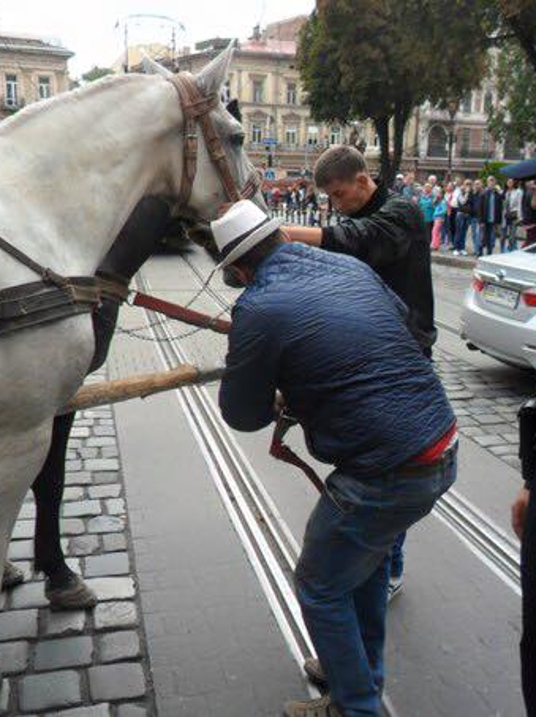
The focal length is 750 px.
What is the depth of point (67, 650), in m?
3.385
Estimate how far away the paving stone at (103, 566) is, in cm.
415.2
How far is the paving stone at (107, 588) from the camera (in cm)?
391.3
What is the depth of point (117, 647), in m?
3.441
